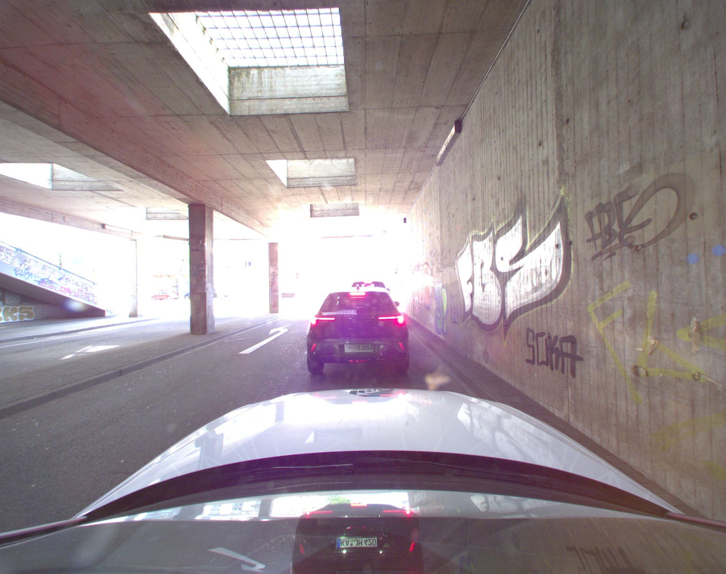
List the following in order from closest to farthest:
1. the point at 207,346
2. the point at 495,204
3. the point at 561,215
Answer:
the point at 561,215 → the point at 495,204 → the point at 207,346

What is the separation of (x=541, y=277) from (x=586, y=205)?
0.91 m

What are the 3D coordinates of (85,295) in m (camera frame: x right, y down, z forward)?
(-15.01, 0.52, 14.43)

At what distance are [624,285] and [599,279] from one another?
0.23 m

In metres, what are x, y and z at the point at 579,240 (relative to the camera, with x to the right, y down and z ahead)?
(2.03, -0.42, 2.60)

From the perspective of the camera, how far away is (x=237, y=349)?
22.3 feet

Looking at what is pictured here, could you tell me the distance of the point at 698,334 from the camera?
1.69 m

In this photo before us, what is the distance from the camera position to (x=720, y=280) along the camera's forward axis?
158 centimetres

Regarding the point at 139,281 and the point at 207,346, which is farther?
the point at 139,281

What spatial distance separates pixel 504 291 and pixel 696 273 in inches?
92.6

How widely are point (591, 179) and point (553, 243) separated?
717mm

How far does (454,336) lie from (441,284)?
59.7 inches

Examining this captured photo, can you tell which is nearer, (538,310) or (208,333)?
(538,310)

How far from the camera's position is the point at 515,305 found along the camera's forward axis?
375cm

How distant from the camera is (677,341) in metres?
1.78

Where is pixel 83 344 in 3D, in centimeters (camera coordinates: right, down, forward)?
(-844, 172, 806)

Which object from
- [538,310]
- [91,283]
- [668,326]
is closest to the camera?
[668,326]

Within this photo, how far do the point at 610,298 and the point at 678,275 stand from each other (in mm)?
523

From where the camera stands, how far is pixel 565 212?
9.06 ft

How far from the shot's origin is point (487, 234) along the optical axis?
14.9ft

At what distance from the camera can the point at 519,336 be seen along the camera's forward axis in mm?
3665

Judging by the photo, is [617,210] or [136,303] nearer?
[617,210]

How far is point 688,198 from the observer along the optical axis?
1.73m
